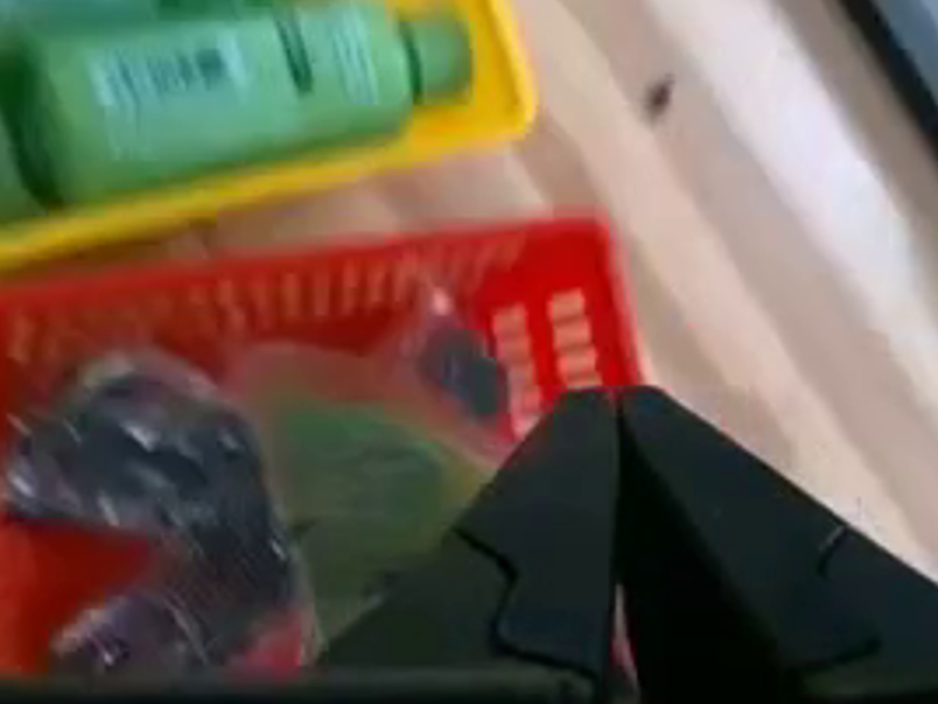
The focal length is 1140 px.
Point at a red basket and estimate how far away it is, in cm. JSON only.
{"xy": [1, 337], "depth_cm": 23.4}
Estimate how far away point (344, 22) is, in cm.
26.3
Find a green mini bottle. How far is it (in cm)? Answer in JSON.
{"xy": [159, 106], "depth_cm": 23.6}
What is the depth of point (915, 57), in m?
0.405
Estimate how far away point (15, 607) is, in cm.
24.5
